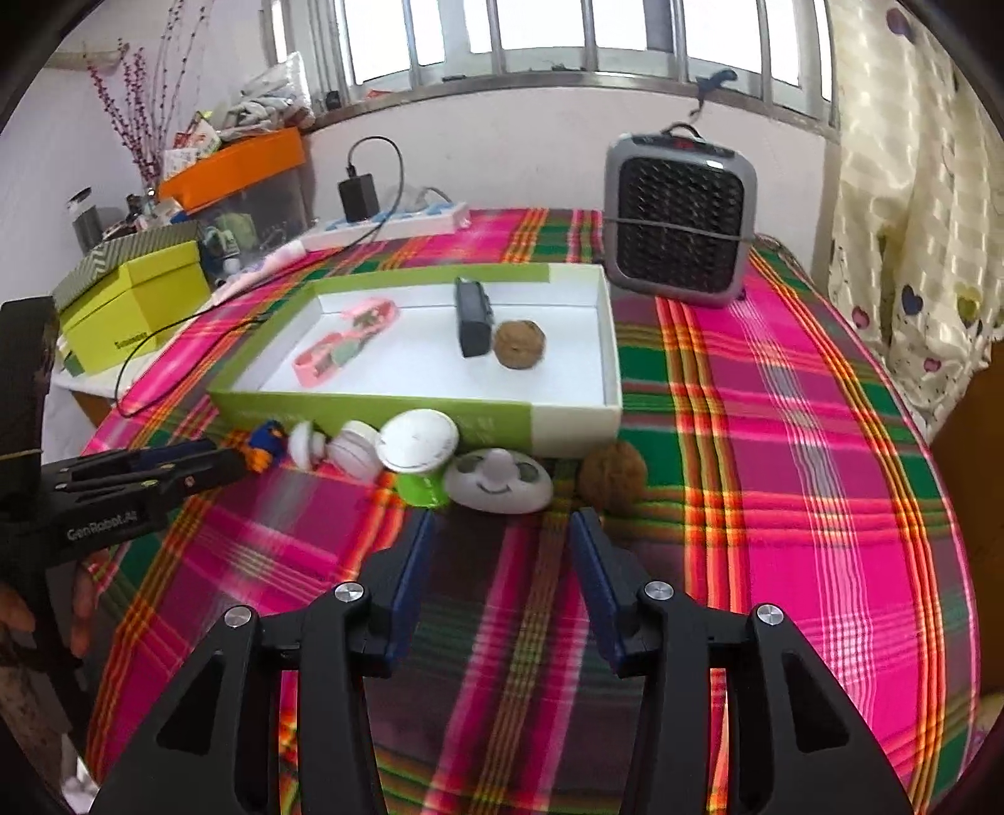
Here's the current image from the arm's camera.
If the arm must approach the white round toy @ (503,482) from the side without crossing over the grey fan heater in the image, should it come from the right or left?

left

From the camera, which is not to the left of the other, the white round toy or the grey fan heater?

the grey fan heater

